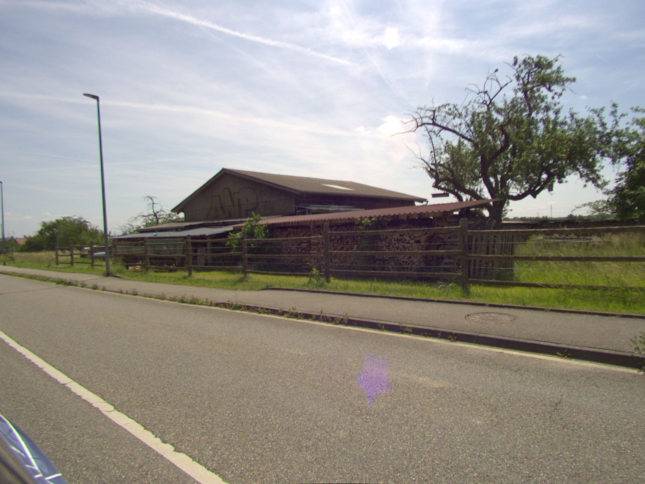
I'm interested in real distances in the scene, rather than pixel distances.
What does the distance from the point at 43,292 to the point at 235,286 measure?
782 centimetres

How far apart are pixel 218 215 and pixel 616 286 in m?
28.7

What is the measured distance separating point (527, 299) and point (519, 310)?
513 millimetres

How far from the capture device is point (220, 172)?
101 feet

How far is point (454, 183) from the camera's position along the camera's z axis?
21.0 metres

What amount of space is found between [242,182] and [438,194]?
14.6m

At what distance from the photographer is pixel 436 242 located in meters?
12.8

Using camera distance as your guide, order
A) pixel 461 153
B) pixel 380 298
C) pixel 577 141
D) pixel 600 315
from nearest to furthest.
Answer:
pixel 600 315 < pixel 380 298 < pixel 577 141 < pixel 461 153

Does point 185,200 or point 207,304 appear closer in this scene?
point 207,304

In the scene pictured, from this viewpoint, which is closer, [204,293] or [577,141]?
[204,293]

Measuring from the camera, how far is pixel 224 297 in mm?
10770

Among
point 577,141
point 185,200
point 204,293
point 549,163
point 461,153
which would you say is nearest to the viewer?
point 204,293

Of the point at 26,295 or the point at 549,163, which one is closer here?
the point at 26,295

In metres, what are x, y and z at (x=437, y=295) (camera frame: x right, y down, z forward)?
(2.31, 1.05, 7.93)

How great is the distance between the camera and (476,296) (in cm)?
752

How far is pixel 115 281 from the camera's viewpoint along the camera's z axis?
58.2 feet

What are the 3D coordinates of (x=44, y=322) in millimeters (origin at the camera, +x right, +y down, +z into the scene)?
(-5707, 1613, 8537)

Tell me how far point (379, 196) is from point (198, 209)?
15.4m

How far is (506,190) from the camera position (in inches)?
656

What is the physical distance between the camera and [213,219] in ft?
107

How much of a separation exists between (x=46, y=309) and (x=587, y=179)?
23032 millimetres

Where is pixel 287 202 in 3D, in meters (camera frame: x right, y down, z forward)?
(-2.20, -2.45, 25.92)

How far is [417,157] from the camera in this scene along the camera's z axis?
1817 cm
